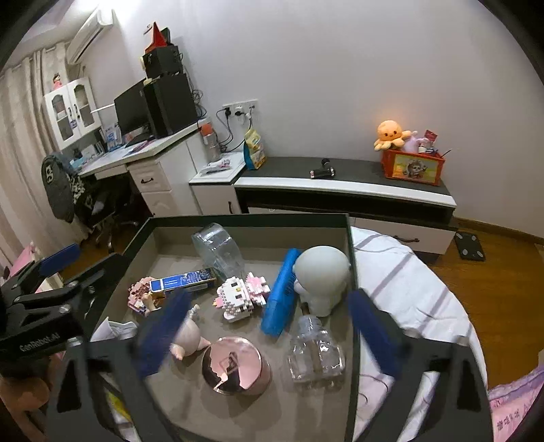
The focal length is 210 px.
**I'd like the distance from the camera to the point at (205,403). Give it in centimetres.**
About 14 cm.

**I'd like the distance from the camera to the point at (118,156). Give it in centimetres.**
About 113 cm.

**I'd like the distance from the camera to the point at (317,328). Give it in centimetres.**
About 17 cm.

